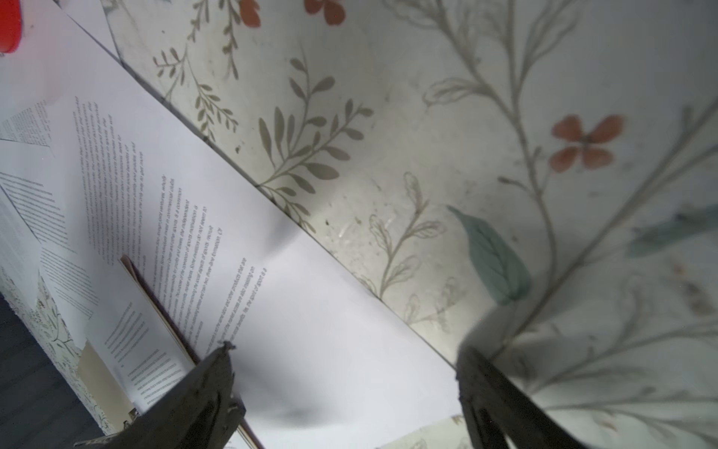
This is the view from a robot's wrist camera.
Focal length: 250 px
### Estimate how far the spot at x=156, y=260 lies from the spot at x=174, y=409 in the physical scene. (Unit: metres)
0.145 metres

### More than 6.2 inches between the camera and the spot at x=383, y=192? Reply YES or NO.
NO

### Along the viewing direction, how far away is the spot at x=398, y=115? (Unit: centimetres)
7.7 centimetres

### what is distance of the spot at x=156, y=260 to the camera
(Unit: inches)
7.0 inches

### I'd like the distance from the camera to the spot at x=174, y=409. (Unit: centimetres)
6.6 centimetres

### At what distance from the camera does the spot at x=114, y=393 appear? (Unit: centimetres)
38.7 centimetres

